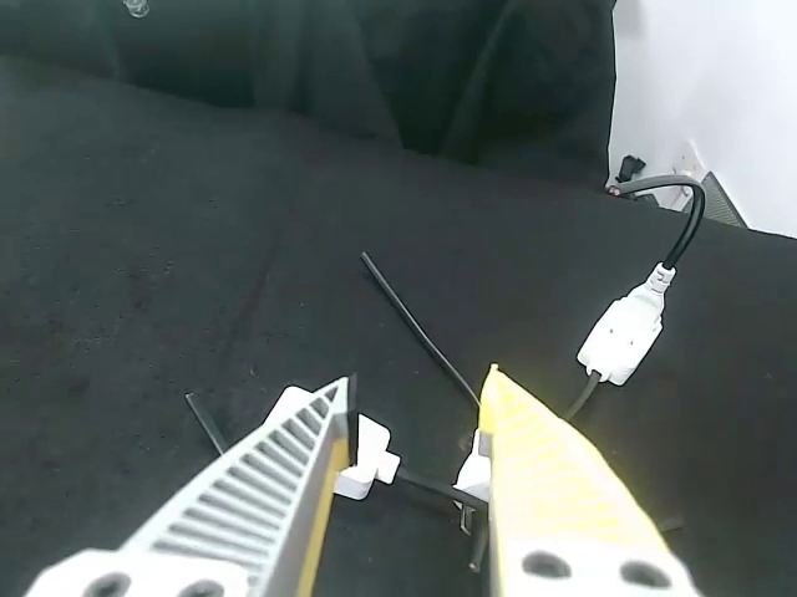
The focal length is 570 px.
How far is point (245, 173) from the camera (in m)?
0.378
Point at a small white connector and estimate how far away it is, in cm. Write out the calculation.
Position in the image: (624, 335)
Edge pixels: (598, 372), (668, 270)
Apparent span = √((668 − 598)² + (372 − 270)²) = 124 px
True span ≈ 6.4 cm
Distance = focal length × true span ÷ apparent span = 570 × 6.4 ÷ 124 = 29.4 cm
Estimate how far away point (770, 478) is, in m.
0.281
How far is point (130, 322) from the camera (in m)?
0.274
